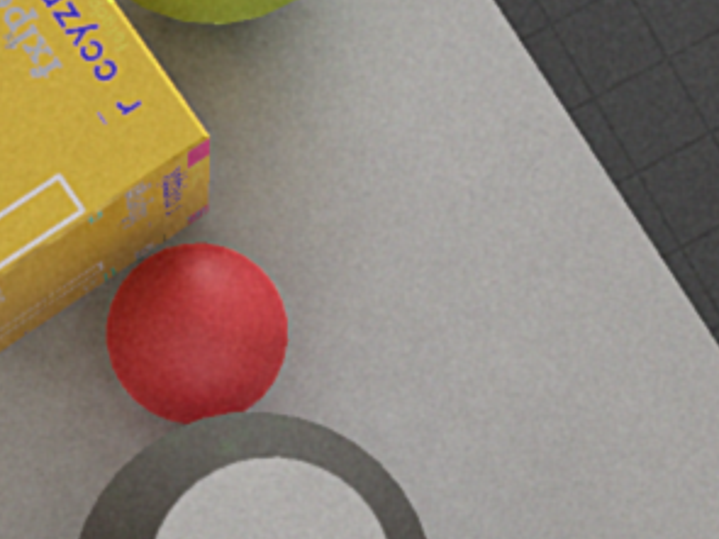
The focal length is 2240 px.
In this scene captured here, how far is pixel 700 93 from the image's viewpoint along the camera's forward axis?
119.7 cm

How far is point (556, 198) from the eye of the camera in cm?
52.2

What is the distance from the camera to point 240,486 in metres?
0.275

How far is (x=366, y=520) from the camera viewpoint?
0.905 ft

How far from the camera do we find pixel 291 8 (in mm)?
525
